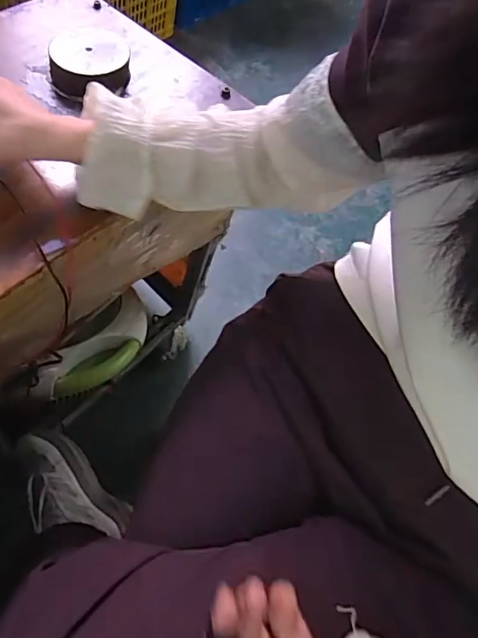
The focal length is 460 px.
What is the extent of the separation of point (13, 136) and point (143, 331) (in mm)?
522

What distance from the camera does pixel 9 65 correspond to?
45.0 centimetres

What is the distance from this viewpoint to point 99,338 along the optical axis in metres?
0.77

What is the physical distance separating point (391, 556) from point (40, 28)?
62.9 cm

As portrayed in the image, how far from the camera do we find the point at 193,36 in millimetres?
1456

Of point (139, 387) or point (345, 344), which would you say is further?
point (139, 387)

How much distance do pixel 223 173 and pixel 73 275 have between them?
0.561 ft

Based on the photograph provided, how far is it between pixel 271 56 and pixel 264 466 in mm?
1496

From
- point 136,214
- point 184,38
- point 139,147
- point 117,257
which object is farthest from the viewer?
point 184,38

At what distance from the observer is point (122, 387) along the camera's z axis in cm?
97.0

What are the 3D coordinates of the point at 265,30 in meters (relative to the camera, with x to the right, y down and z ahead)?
(0.116, -1.087, 1.586)

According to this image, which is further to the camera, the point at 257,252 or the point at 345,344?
the point at 257,252

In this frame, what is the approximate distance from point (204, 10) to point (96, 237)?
1.45 m

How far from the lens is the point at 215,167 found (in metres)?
0.39

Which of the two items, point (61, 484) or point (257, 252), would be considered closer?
point (61, 484)

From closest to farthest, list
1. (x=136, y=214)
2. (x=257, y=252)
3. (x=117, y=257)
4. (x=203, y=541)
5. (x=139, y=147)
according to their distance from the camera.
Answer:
1. (x=139, y=147)
2. (x=136, y=214)
3. (x=203, y=541)
4. (x=117, y=257)
5. (x=257, y=252)

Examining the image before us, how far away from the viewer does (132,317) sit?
2.724ft

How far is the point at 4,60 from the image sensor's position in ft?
1.48

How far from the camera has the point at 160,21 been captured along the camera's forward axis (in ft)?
4.34

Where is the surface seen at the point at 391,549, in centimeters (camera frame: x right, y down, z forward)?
(9.9, 14.9, 41.9)

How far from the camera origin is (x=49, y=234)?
385mm

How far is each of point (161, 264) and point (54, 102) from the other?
0.814 feet

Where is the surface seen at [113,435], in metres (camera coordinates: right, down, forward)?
(-0.243, 0.202, 0.929)
